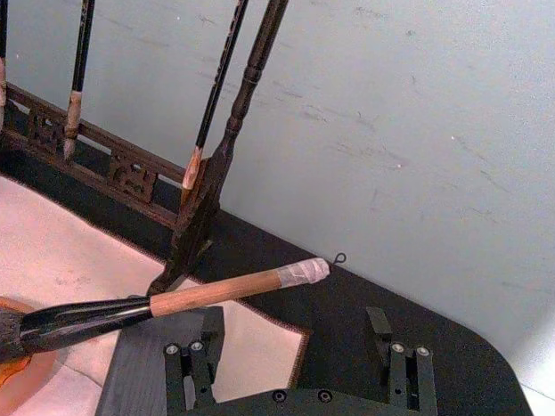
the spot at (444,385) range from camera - 347 mm.
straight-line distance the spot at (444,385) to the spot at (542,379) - 215 mm.
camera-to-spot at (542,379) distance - 455 mm.
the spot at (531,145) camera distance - 366 mm.
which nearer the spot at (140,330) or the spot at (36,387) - The spot at (36,387).
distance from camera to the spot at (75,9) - 454 mm.
